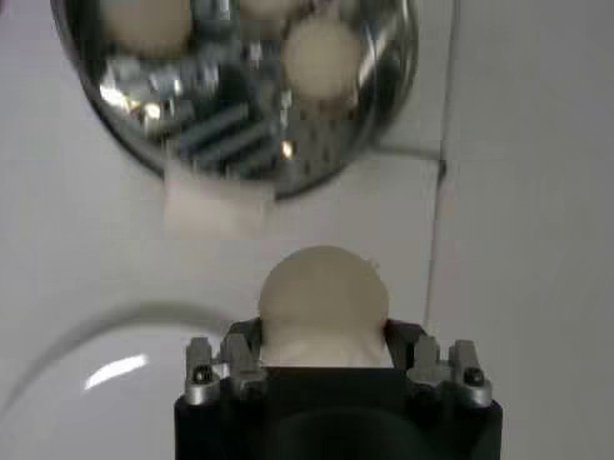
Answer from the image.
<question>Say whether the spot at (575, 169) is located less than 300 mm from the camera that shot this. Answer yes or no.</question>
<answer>No</answer>
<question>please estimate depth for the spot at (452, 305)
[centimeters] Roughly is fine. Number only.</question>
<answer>57</answer>
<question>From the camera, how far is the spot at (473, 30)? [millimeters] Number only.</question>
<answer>633</answer>
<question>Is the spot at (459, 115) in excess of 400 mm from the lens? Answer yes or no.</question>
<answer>Yes</answer>
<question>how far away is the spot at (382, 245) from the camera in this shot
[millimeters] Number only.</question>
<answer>558</answer>
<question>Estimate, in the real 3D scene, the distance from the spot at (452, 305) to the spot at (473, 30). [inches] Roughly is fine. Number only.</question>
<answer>16</answer>
